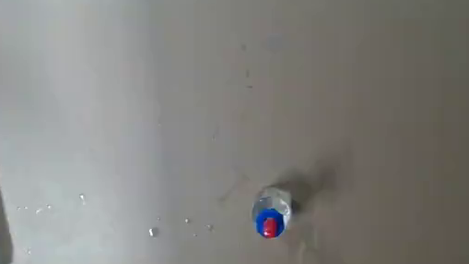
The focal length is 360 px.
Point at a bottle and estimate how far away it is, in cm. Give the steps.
Position in the image: (272, 210)
Opposite edges: (253, 206), (290, 218)
Span in pixels = sqrt((290 - 253)^2 + (218 - 206)^2) = 39 px
Physical span ≈ 4.9 cm
Depth = focal length * physical span / span in pixels = 360 * 4.9 / 39 = 45.2 cm
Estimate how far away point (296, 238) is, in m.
0.535
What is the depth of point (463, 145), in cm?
50.3
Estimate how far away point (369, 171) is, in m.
0.515
